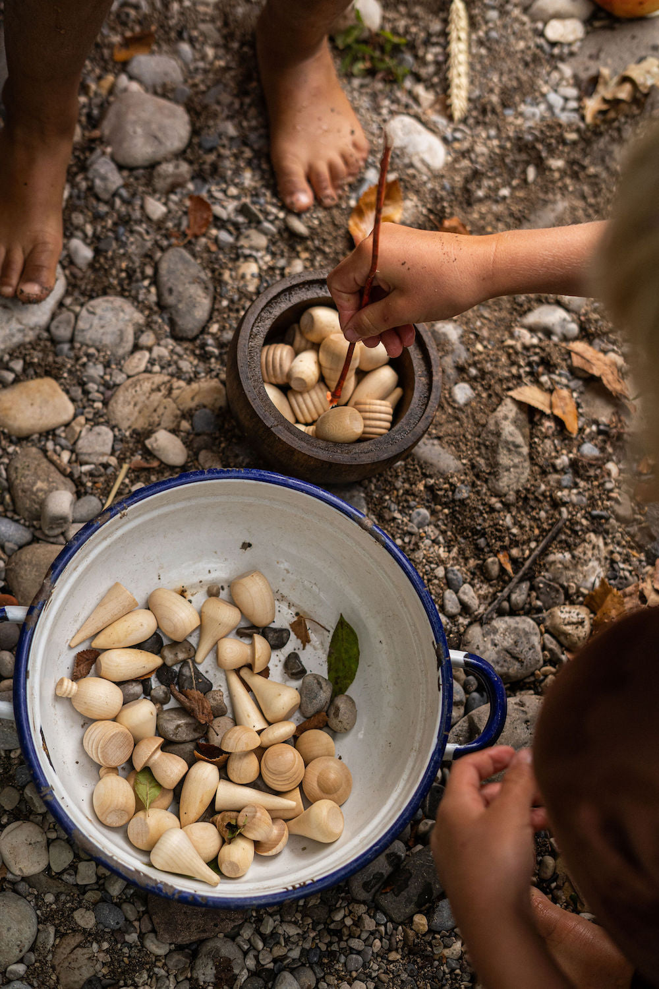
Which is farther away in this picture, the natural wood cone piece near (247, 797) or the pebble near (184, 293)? The pebble
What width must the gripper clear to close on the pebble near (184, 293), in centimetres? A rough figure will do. 4 cm
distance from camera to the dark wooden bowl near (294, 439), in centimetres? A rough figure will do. 63 cm
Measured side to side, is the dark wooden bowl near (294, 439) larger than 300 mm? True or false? False
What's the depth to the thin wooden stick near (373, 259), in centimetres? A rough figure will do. 57 cm
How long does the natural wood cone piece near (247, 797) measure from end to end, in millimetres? 48 mm
